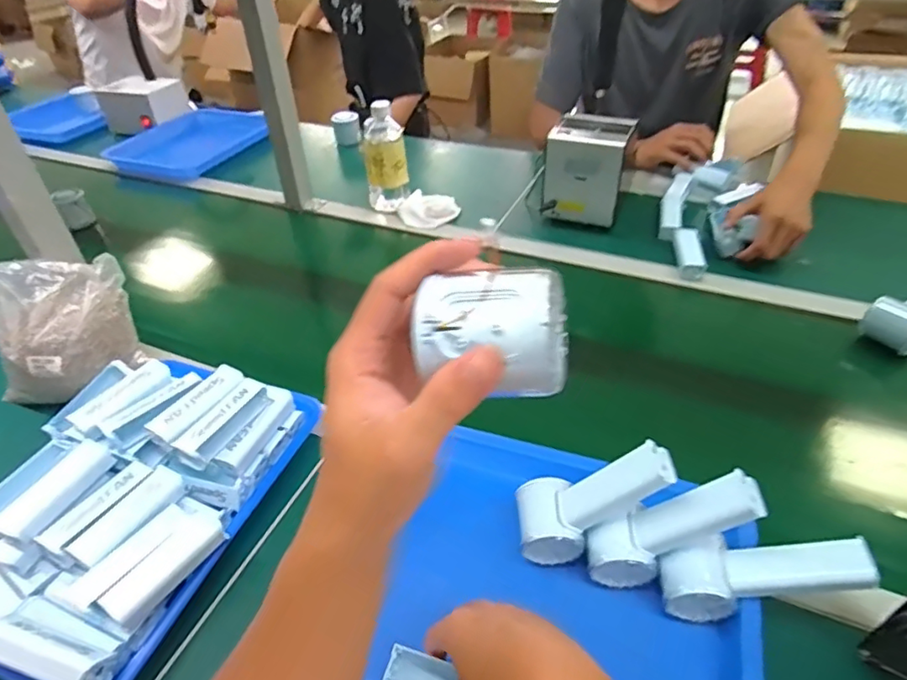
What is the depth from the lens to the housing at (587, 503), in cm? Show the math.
Edge pixels: (520, 531), (677, 477)
True span across the line of sight ≈ 14.3 cm
Span in pixels = √((677 - 520)² + (531 - 477)²) = 166 px
Focal length ≈ 570 px
Distance = focal length · true span / span in pixels = 570 · 14.3 / 166 = 49.1 cm
